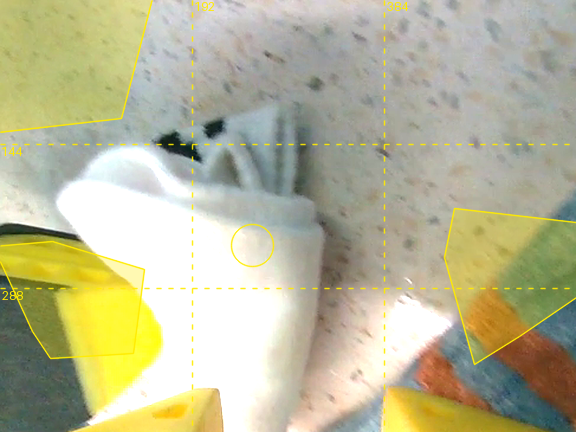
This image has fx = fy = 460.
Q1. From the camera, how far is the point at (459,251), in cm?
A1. 10.0

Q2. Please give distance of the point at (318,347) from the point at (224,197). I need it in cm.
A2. 6.0

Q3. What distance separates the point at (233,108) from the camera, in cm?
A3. 13.5

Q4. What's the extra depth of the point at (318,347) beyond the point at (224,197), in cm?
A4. 3.7

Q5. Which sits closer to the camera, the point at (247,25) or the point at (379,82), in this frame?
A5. point at (379,82)

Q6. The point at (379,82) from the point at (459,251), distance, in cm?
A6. 4.2

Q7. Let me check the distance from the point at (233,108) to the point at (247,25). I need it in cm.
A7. 2.2

